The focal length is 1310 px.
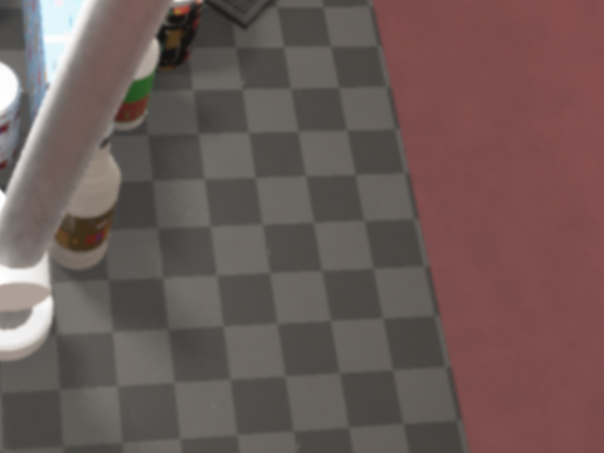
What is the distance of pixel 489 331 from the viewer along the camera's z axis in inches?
84.21

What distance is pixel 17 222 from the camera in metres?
1.01

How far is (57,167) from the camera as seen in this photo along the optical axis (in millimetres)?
934

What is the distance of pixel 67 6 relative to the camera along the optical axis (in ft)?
3.78

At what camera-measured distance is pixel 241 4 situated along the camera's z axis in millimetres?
1442
